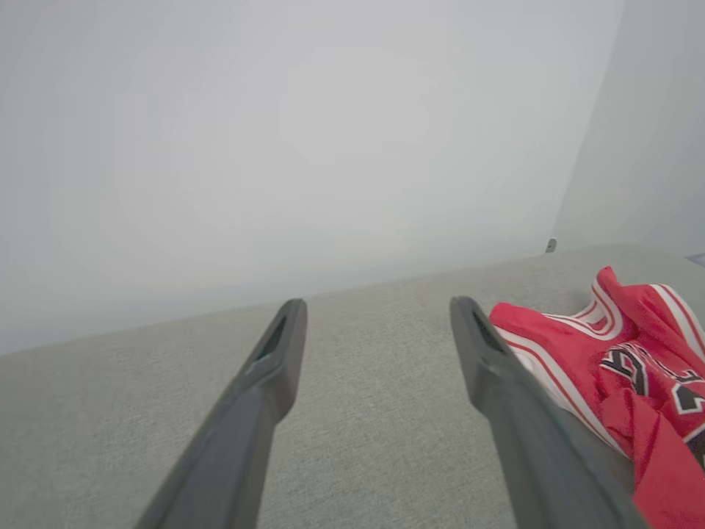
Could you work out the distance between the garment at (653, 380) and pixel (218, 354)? About 37.0 cm.
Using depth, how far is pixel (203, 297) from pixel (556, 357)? ~47.5 cm
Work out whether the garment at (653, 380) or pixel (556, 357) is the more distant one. It's pixel (556, 357).
